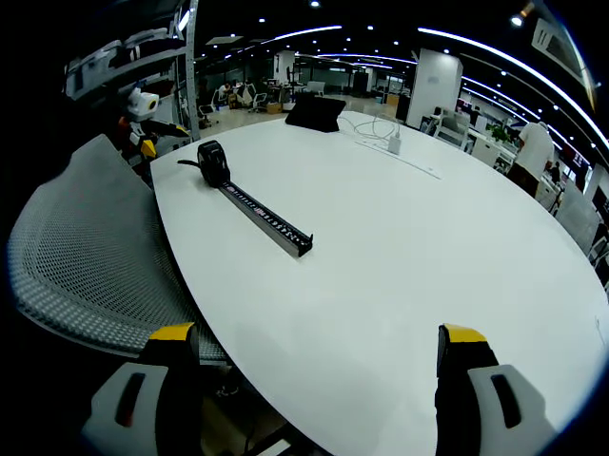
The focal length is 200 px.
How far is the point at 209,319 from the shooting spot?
181 mm

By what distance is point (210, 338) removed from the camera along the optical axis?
0.552ft

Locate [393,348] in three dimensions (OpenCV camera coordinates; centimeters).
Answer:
(8.4, 11.7, 17.1)

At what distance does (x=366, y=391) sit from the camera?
13.9 cm

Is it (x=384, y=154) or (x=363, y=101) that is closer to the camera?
(x=384, y=154)

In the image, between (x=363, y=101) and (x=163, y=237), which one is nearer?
(x=163, y=237)

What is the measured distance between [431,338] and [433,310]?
0.04 metres

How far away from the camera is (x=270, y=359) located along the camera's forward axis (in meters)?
0.16

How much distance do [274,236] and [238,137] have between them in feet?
1.73

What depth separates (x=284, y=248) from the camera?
0.843 feet

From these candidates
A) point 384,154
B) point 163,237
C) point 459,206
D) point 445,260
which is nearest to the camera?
point 445,260

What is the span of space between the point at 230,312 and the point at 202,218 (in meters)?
0.18

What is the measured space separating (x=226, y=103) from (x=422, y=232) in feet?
20.22

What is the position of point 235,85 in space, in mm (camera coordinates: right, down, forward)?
(-2169, -4258, 4332)

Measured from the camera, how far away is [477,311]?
192 millimetres

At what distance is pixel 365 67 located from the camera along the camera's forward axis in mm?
4507

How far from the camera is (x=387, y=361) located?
0.526ft
